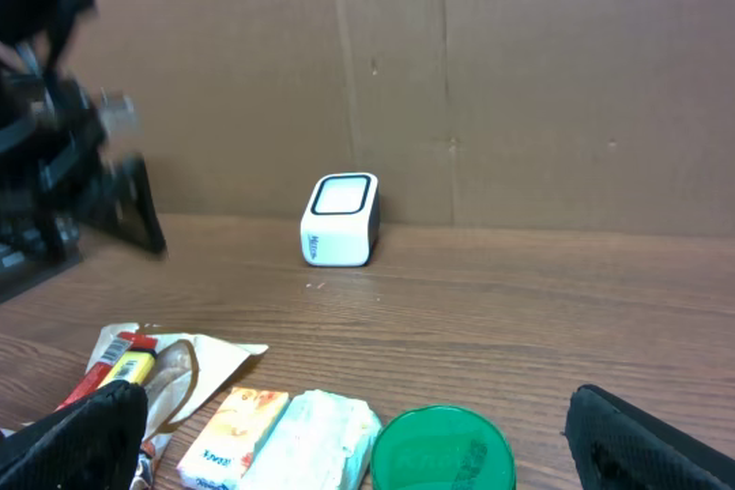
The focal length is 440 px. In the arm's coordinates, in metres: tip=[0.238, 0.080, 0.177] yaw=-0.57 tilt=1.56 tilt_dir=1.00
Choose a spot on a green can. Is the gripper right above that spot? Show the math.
Green can: at (441, 449)
Where the gripper would land: below the image
Error right in the image: about 0.027 m
Error up in the image: about 0.074 m
Image right, in the arm's axes = (cos(yaw), sin(yaw)) = (cos(-0.57), sin(-0.57)) = (0.842, -0.540)
Image up, in the arm's axes = (-sin(yaw), cos(yaw)) = (0.540, 0.842)
Move = error right * image right + error up * image up = 0.027 * (0.842, -0.540) + 0.074 * (0.540, 0.842) = (0.063, 0.048) m
Goal = tip + move = (0.238, 0.080) + (0.063, 0.048) = (0.301, 0.128) m
Distance to move = sqrt(0.063^2 + 0.048^2) = 0.079 m
Lined up (within 0.02 m)? 0.079 >= 0.02, so no
